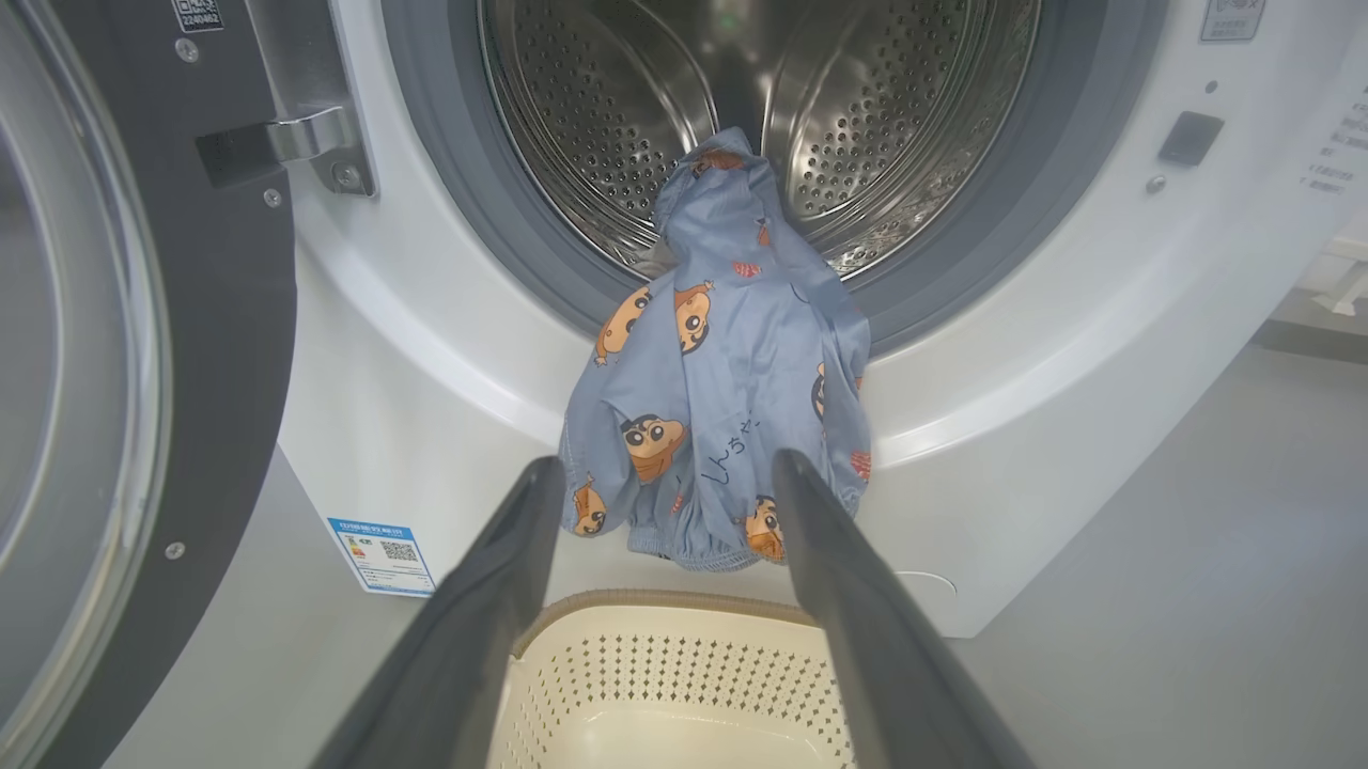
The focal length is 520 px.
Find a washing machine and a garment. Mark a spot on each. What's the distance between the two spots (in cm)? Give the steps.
Washing machine: pixel (329, 188), depth ≈ 24.5 cm
Garment: pixel (719, 380), depth ≈ 26.9 cm
Offset in the image plane ≈ 21.1 cm
Depth offset = 26.9 − 24.5 = 2.4 cm
Straight-line distance = √(offset in the image plane² + depth offset²) = √(21.1² + 2.4²) = 21.2 cm
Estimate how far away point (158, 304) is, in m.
0.168
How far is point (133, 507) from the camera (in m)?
0.174
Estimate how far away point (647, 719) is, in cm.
41.4
